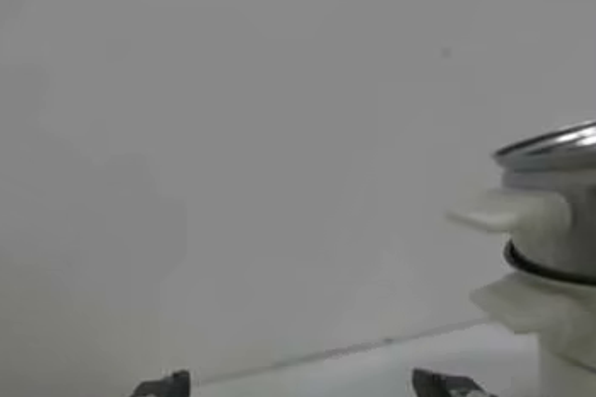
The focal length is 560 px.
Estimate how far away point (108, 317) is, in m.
0.700
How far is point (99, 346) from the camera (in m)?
0.708
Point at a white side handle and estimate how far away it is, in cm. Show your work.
Position in the image: (513, 212)
Edge pixels: (448, 212), (571, 212)
Apparent span = 571 - 448 = 123 px
Actual span: about 7.5 cm
Depth = focal length * actual span / apparent span = 560 * 7.5 / 123 = 34.1 cm
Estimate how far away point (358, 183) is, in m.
0.667
